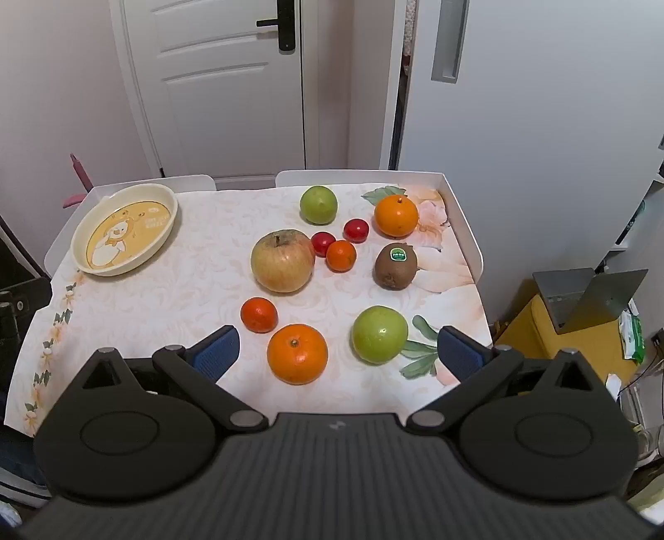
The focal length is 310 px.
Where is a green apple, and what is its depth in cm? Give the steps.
Location: (379, 334)
Edges: (365, 360), (391, 308)
Apparent span = √((391 − 365)² + (360 − 308)²) = 58 px
True span ≈ 5.6 cm
Depth = focal length × true span / apparent span = 310 × 5.6 / 58 = 29.9 cm
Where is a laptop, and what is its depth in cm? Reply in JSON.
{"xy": [593, 302], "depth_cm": 57.4}
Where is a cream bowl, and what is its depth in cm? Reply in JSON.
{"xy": [160, 194], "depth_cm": 45.4}
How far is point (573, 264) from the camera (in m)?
0.82
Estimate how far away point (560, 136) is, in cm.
48.6
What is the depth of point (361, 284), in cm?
36.9
